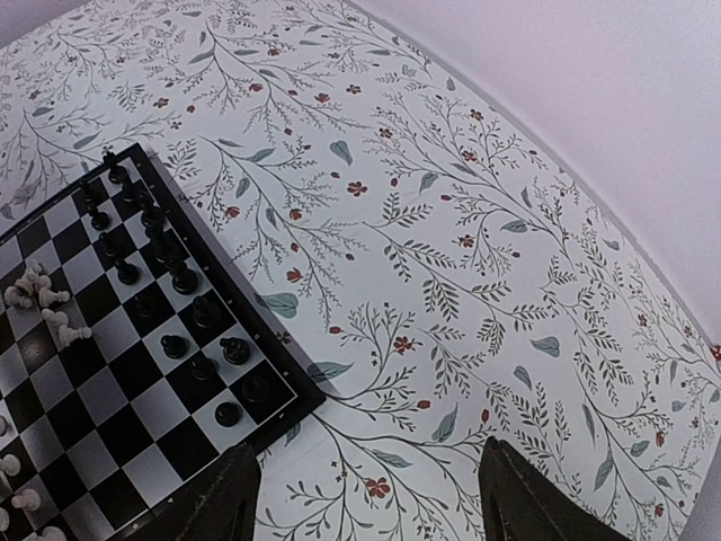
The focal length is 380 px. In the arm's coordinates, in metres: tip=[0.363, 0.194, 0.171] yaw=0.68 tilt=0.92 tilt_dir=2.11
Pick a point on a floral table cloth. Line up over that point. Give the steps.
Floral table cloth: pixel (466, 303)
Where the gripper would land: (324, 453)
Gap right in the picture ≈ 0.113 m
Gap up in the picture ≈ 0.113 m
Picture right, in the arm's axes = (cos(yaw), sin(yaw)) = (cos(0.68), sin(0.68)) = (0.778, 0.629)
Picture up, in the arm's axes = (-sin(yaw), cos(yaw)) = (-0.629, 0.778)
Move = gap right · picture right + gap up · picture up = 0.113 · (0.778, 0.629) + 0.113 · (-0.629, 0.778) = (0.017, 0.159) m
Target = tip + move = (0.363, 0.194) + (0.017, 0.159) = (0.380, 0.353) m
Distance to move = √(0.017² + 0.159²) = 0.160 m
Lined up already (within 0.02 m)? 0.160 ≥ 0.02, so no
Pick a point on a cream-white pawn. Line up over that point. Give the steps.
Cream-white pawn: pixel (46, 298)
Where the gripper would land: (324, 453)
Gap right in the picture ≈ -0.211 m
Gap up in the picture ≈ 0.086 m
Picture right, in the arm's axes = (cos(yaw), sin(yaw)) = (cos(0.68), sin(0.68)) = (0.778, 0.629)
Picture up, in the arm's axes = (-sin(yaw), cos(yaw)) = (-0.629, 0.778)
Move = gap right · picture right + gap up · picture up = -0.211 · (0.778, 0.629) + 0.086 · (-0.629, 0.778) = (-0.218, -0.066) m
Target = tip + move = (0.363, 0.194) + (-0.218, -0.066) = (0.145, 0.128) m
Distance to move = √((-0.218)² + (-0.066)²) = 0.228 m
Lined up already (within 0.02 m)? 0.228 ≥ 0.02, so no
